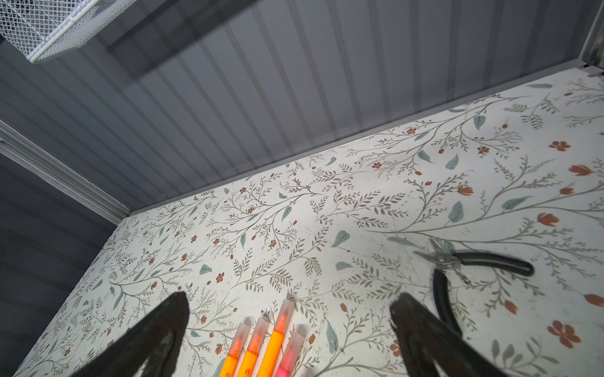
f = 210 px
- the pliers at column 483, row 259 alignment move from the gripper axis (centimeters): right by 19.9, then down by 7.4
